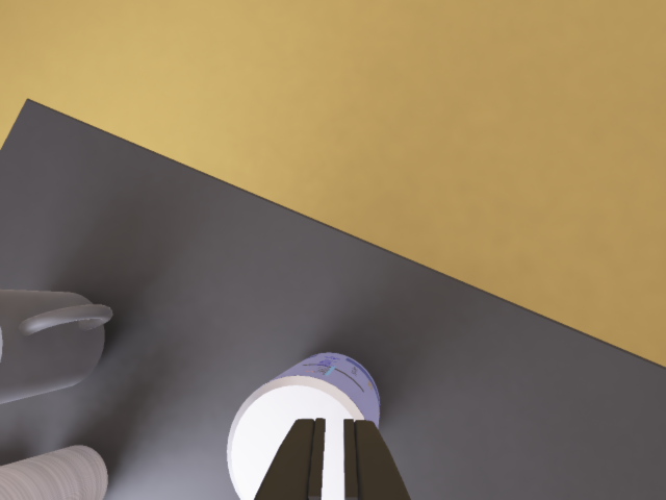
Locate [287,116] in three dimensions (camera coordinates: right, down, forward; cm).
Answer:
(-12.4, -36.7, 110.9)

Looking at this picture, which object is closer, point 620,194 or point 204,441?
point 204,441

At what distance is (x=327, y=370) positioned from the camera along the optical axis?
0.229 meters

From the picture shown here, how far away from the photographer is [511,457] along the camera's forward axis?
0.920 ft

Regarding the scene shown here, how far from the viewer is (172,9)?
3.966ft

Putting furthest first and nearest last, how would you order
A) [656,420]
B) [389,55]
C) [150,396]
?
[389,55] → [150,396] → [656,420]

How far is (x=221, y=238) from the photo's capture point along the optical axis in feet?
1.092

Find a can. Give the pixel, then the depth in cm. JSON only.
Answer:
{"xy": [291, 399], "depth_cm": 19.9}

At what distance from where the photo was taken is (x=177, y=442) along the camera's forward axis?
315 mm

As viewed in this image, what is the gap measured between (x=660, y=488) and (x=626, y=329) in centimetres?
79.6

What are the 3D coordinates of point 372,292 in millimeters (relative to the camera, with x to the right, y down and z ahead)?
(30, 32, 309)

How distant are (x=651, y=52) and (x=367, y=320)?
1156 millimetres

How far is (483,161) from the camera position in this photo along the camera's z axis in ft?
3.334

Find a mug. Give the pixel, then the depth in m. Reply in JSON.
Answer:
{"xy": [49, 348], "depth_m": 0.281}

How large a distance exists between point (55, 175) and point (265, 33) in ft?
3.162

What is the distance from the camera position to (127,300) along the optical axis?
0.337 meters

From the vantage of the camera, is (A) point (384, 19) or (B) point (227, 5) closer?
(A) point (384, 19)

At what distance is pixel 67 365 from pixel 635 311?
1.085 m

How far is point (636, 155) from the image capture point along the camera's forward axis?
0.966 meters
